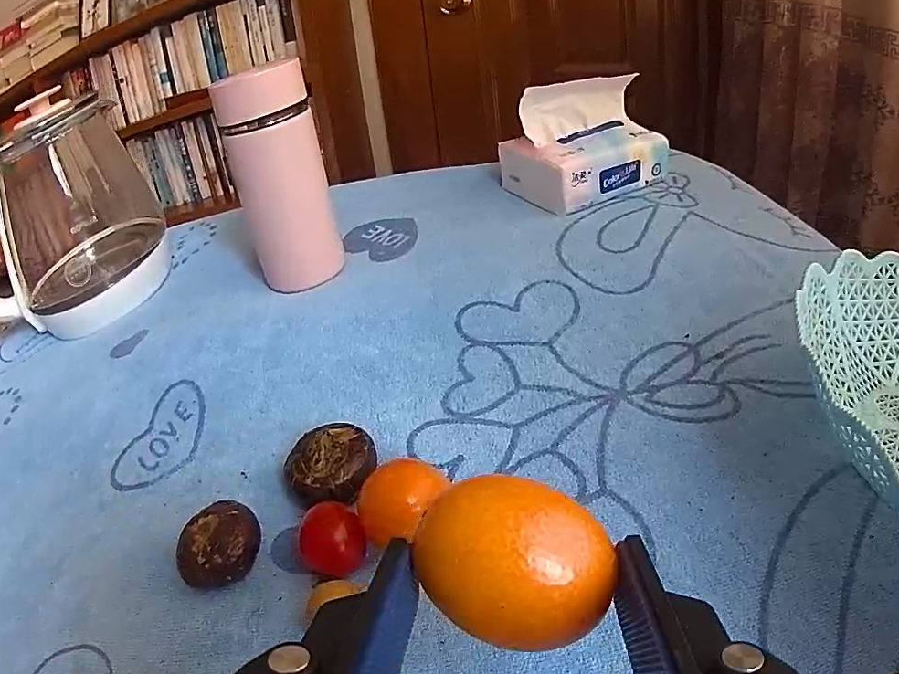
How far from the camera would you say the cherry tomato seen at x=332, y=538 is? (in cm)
Approximately 20 cm.
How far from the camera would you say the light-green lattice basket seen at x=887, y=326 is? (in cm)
Approximately 27 cm.
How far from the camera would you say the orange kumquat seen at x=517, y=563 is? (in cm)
Approximately 10 cm.
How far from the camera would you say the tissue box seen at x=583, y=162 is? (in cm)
Approximately 41 cm.
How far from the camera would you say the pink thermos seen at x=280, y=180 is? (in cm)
Approximately 32 cm.
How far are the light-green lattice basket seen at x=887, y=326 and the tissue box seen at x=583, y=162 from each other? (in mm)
Approximately 258 mm.
